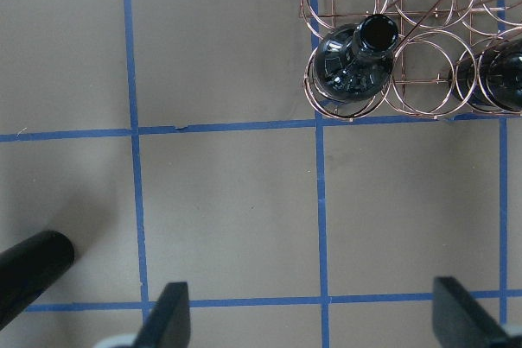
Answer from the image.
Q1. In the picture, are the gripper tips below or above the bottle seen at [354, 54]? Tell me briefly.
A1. In the picture, the gripper tips are below the bottle seen at [354, 54].

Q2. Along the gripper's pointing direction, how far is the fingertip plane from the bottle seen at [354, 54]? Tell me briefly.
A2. Approximately 148 millimeters.

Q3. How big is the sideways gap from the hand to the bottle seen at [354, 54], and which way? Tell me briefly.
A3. About 44 millimeters to the right, I think.

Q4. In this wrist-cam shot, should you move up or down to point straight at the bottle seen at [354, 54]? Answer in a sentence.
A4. Move the hand up.

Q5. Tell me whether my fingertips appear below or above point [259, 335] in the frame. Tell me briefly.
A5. The fingertips appear above point [259, 335] in the frame.

